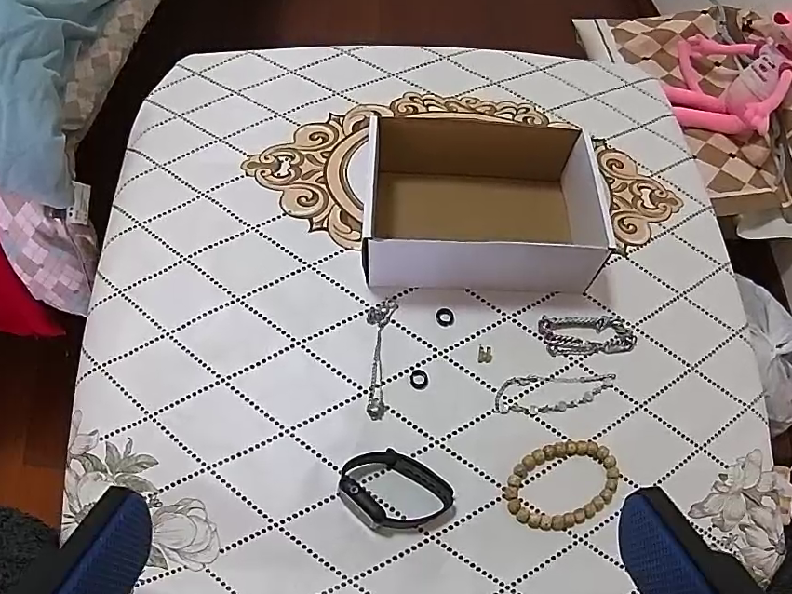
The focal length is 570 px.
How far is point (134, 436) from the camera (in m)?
0.40
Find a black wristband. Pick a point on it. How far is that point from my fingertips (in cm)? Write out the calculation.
Where the fingertips would meet: pixel (379, 473), depth: about 13.1 cm
Black wristband: pixel (415, 471), depth: about 37.8 cm
Forward = object depth - fingertip depth = 37.8 - 13.1 = 24.7 cm
Right of the fingertips: about 2.4 cm
Down from the fingertips: about 6.5 cm
Straight-line distance = sqrt(forward^2 + right^2 + down^2) = sqrt(24.7^2 + 2.4^2 + 6.5^2) = 25.7 cm
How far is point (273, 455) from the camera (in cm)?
39.4
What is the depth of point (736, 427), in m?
0.40
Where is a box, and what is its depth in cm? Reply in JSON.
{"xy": [467, 202], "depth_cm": 48.5}
